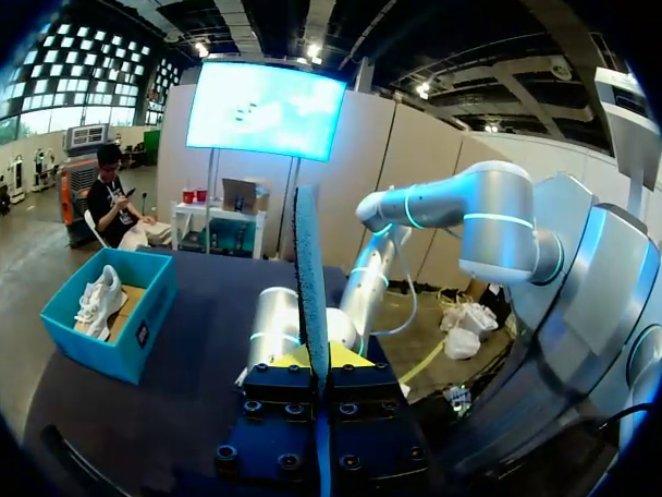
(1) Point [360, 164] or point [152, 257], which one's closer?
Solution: point [152, 257]
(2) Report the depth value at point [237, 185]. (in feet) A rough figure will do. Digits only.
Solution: 5
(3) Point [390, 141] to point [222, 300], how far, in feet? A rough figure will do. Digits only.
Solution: 6
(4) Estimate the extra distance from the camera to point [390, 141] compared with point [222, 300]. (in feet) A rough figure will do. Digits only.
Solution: 4
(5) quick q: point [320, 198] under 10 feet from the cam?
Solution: Yes.
